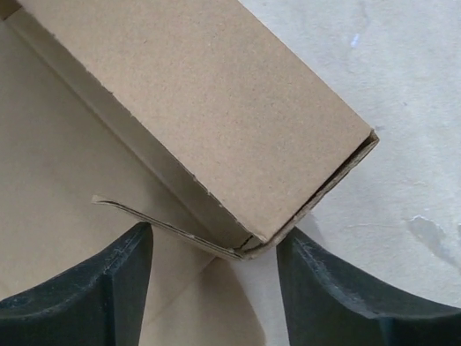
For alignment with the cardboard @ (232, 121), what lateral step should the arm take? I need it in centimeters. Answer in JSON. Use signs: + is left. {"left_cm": -0.6}
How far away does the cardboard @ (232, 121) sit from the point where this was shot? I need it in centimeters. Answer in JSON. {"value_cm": 11.1}
